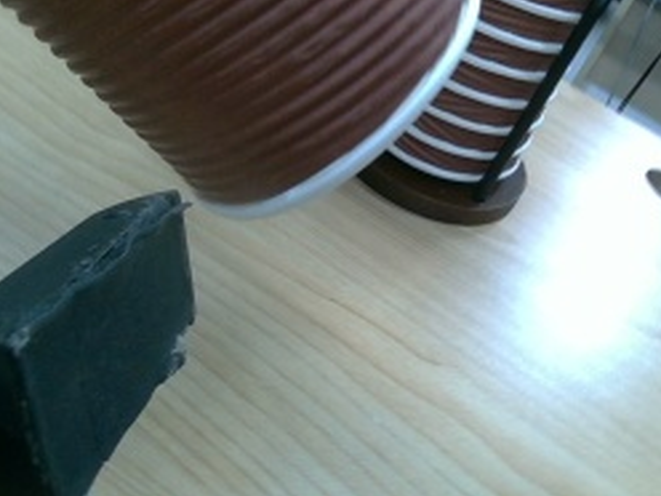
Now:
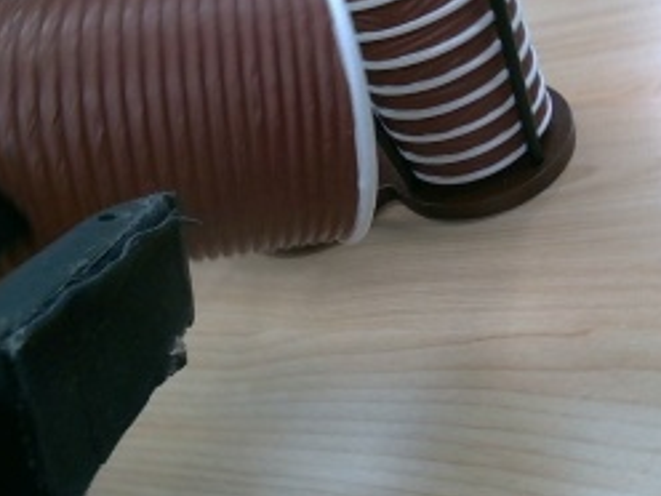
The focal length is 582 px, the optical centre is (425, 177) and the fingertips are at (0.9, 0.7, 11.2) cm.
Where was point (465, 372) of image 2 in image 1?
[302, 319]
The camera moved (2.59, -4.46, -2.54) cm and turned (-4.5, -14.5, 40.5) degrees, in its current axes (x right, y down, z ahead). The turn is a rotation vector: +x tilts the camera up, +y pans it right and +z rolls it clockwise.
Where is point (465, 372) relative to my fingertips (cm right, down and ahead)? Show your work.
In image 1: (302, 319)
Lens distortion: small
Without the rotation = (302, 319) rotated by (4.5, 14.5, -40.5) degrees = (544, 270)
Parallax in y = 270 - 372 = -102 px
Pixels from centre = 270 - 177 = 93 px
Depth = (focal length · move down - pixels from centre · move ahead) / parallax = (582 · (-4.46) - 93 · (-2.54)) / (-102) = (-2595.72 - (-236.22)) / (-102) = -2359.5 / (-102) = 23.1 cm
Right of the camera = (x - centre x) · depth / focal length = (465 - 425) · 23.1 / 582 = 1.6 cm
Down from the camera = (y - centre y) · depth / focal length = (372 - 177) · 23.1 / 582 = 7.7 cm
Offset = (right, down, depth) - fingertips = (1.6, 7.7, 23.1) - (0.9, 0.7, 11.2) = (0.7, 7.0, 11.9) cm
Is that point where the fingertips would close? no
